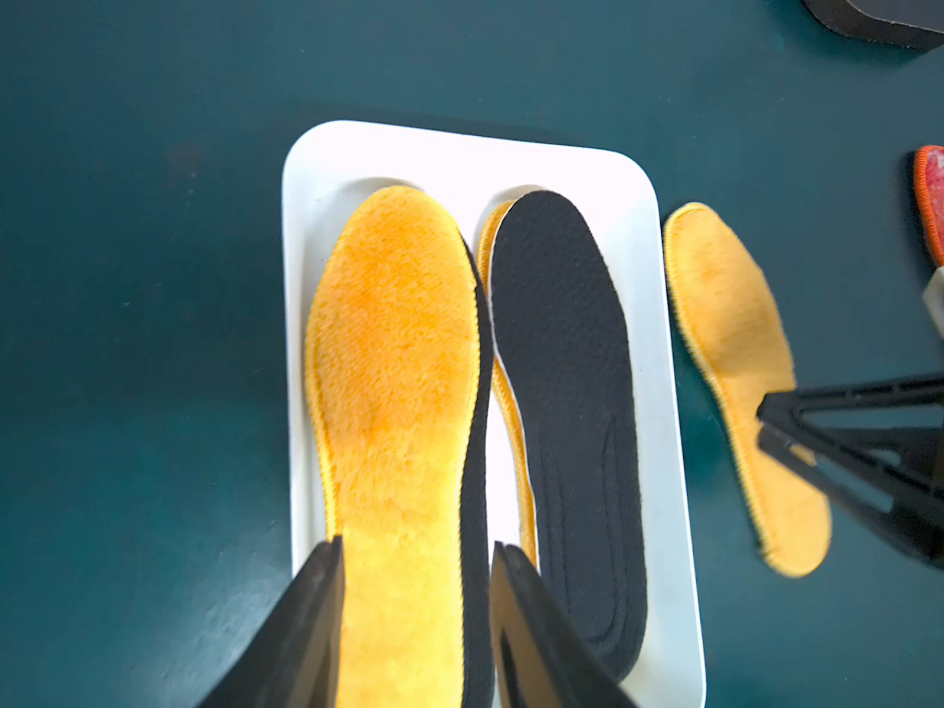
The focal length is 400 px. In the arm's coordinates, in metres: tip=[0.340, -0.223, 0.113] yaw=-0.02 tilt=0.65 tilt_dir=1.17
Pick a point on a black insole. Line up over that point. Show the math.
Black insole: pixel (554, 301)
Where the gripper would land: (374, 497)
Offset right in the image ≈ 0.092 m
Offset up in the image ≈ 0.086 m
Image right, in the arm's axes = (cos(yaw), sin(yaw)) = (cos(-0.02), sin(-0.02)) = (1.000, -0.020)
Image up, in the arm's axes = (-sin(yaw), cos(yaw)) = (0.020, 1.000)
Move = offset right * image right + offset up * image up = 0.092 * (1.000, -0.020) + 0.086 * (0.020, 1.000) = (0.094, 0.084) m
New position = tip + move = (0.340, -0.223) + (0.094, 0.084) = (0.434, -0.139) m
Distance to move = sqrt(0.094^2 + 0.084^2) = 0.126 m
Lined up before moving (within 0.02 m)? 0.126 >= 0.02, so no
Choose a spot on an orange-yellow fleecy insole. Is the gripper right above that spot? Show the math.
Orange-yellow fleecy insole: pixel (393, 347)
Where the gripper would land: (374, 497)
Offset right in the image ≈ 0.007 m
Offset up in the image ≈ 0.059 m
Image right, in the arm's axes = (cos(yaw), sin(yaw)) = (cos(-0.02), sin(-0.02)) = (1.000, -0.020)
Image up, in the arm's axes = (-sin(yaw), cos(yaw)) = (0.020, 1.000)
Move = offset right * image right + offset up * image up = 0.007 * (1.000, -0.020) + 0.059 * (0.020, 1.000) = (0.008, 0.059) m
New position = tip + move = (0.340, -0.223) + (0.008, 0.059) = (0.348, -0.164) m
Distance to move = sqrt(0.008^2 + 0.059^2) = 0.060 m
Lined up (within 0.02 m)? 0.060 >= 0.02, so no
